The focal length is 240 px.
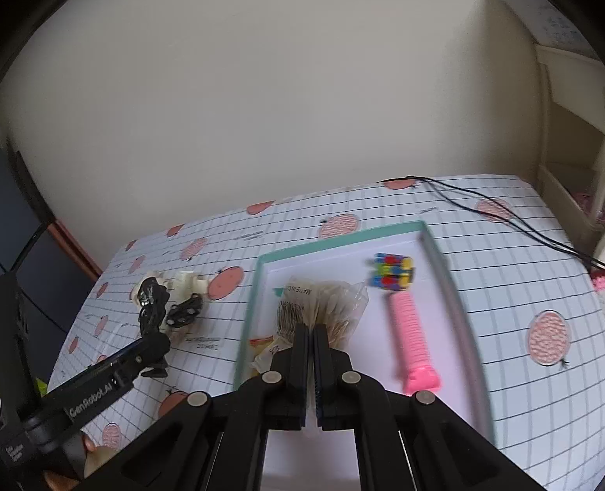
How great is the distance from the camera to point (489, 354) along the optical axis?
16.0 centimetres

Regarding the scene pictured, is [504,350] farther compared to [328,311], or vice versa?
[504,350]

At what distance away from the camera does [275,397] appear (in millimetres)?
70

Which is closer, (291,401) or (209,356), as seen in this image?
(291,401)

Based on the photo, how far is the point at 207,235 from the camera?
51.5 centimetres

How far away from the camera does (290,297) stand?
0.15 metres

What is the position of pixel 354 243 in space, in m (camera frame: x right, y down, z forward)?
(0.068, -0.003, 0.311)

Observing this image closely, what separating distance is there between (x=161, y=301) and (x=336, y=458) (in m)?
0.22

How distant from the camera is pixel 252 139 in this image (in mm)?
469

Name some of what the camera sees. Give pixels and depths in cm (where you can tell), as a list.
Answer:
- multicoloured block toy [392, 271]: 23.3 cm
- yellow snack packet [259, 346]
- black cable [498, 214]
- teal tray [342, 238]: 31.1 cm
- pink comb-like toy [410, 335]: 18.8 cm

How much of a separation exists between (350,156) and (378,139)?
6.7cm

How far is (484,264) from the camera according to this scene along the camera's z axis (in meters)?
0.23

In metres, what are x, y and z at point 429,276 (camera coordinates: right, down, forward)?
(0.147, 0.034, 0.249)

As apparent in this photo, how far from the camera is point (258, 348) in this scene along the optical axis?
0.775ft

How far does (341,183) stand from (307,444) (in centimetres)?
46.0

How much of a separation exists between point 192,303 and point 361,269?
23.6 cm

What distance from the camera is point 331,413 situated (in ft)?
0.20
